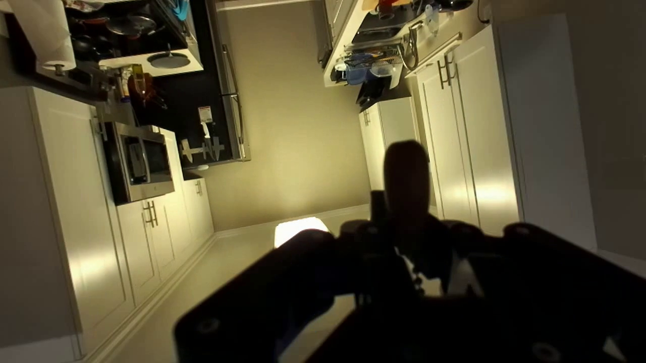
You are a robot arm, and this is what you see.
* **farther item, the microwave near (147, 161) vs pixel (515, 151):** The microwave near (147, 161).
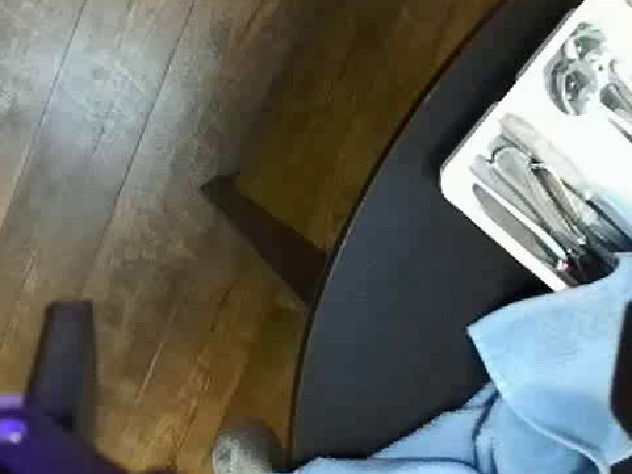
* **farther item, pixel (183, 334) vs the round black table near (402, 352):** Pixel (183, 334).
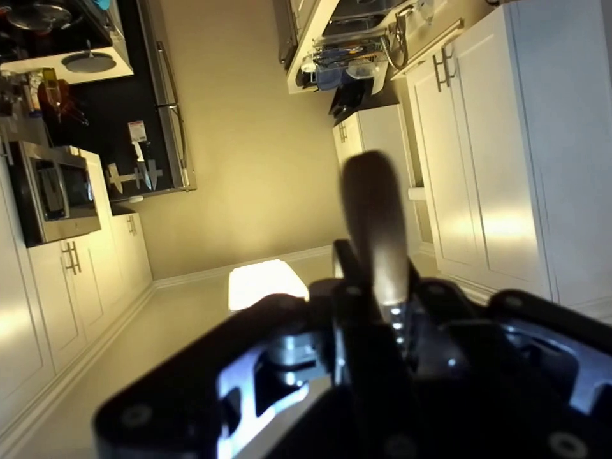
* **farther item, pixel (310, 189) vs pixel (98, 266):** Pixel (310, 189).
